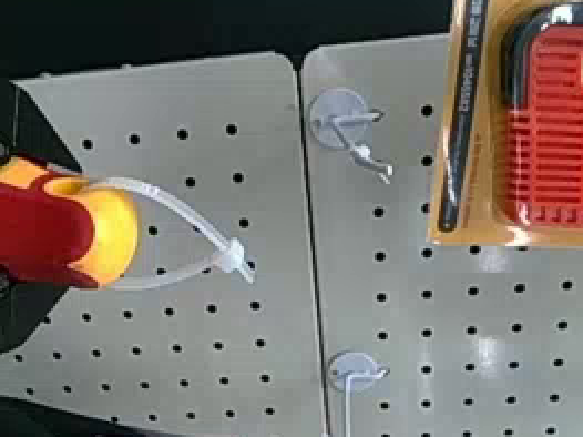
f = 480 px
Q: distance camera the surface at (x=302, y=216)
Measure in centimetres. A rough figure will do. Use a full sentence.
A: Relative to the camera, the surface at (x=302, y=216) sits at a depth of 30 cm.
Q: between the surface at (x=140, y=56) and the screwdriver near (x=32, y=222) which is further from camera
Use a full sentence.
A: Seen from the camera, of the surface at (x=140, y=56) and the screwdriver near (x=32, y=222) the further one is the surface at (x=140, y=56).
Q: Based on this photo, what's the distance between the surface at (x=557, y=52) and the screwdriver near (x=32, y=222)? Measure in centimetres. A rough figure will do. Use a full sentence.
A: As the crow flies, the surface at (x=557, y=52) to the screwdriver near (x=32, y=222) is 18 cm.
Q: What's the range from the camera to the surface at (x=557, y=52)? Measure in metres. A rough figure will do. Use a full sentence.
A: Looking through the camera, the surface at (x=557, y=52) is about 0.18 m away.
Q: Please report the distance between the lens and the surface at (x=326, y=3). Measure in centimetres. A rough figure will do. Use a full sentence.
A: Measured from the camera, the surface at (x=326, y=3) is 27 cm away.
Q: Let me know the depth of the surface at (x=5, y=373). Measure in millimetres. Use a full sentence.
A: The surface at (x=5, y=373) appears at a camera distance of 338 mm.
